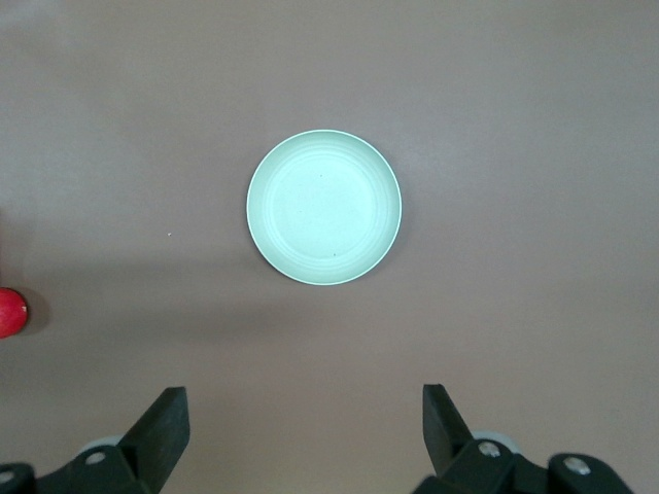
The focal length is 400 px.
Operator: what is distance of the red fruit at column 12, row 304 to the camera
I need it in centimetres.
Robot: 57 centimetres
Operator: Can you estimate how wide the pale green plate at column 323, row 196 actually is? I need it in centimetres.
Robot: 23 centimetres
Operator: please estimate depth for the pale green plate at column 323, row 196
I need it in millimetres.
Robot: 597 millimetres
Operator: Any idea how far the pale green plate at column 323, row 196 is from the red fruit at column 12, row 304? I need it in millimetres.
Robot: 478 millimetres
